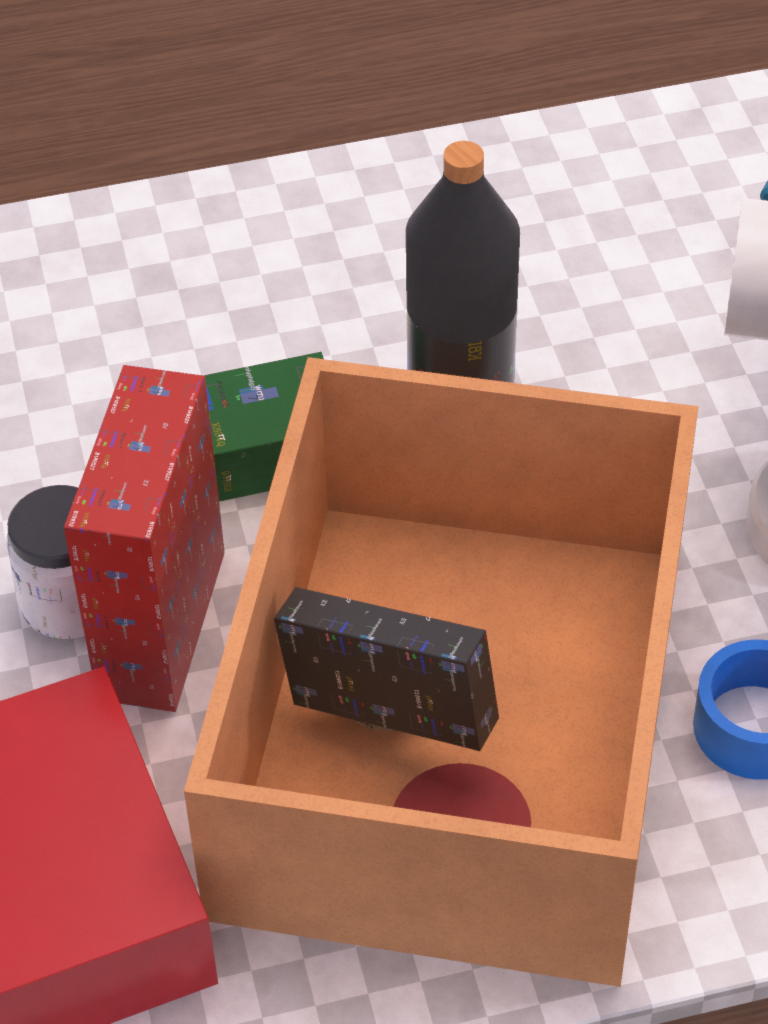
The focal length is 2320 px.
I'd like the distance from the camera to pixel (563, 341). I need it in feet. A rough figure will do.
7 ft

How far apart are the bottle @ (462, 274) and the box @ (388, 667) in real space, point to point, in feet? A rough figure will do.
1 ft

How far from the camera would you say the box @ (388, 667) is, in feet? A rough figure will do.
5 ft

